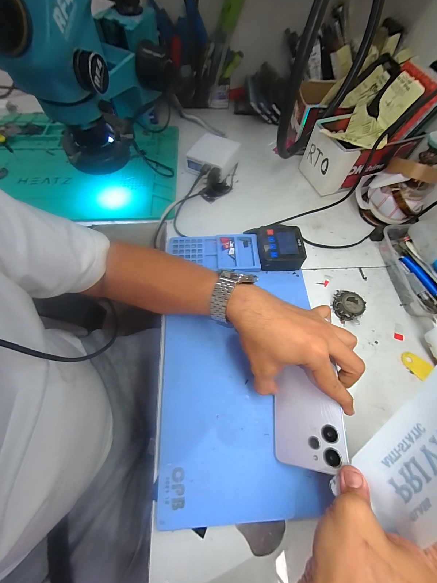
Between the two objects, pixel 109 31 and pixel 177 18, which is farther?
pixel 177 18

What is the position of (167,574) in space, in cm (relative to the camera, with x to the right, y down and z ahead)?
(-5.1, 28.4, 21.2)

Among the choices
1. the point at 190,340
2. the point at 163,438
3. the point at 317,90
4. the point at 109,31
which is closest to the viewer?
the point at 163,438

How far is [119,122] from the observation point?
389mm

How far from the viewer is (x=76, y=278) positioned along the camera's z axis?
0.910 ft

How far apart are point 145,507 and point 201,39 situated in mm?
1022

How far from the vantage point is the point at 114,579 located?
0.333 metres

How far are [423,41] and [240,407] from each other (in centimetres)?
72.4

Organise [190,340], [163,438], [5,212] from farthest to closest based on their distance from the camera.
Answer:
1. [190,340]
2. [163,438]
3. [5,212]

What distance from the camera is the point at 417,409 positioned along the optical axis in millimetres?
188

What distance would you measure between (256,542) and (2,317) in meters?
0.335

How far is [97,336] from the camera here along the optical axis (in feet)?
1.525

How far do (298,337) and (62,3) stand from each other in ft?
1.253

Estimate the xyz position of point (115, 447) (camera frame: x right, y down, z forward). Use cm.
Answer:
(-18.5, 28.2, 39.0)

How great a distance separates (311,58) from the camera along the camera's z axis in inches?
18.70

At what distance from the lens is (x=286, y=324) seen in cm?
23.4

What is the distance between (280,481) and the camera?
0.247 m

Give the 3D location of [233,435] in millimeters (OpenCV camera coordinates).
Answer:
(19, 177, 266)

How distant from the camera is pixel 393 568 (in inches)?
5.51

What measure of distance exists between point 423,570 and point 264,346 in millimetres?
178

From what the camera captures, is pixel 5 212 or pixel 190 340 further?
pixel 190 340

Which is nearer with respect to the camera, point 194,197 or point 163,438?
point 163,438

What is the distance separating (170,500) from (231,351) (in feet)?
0.581
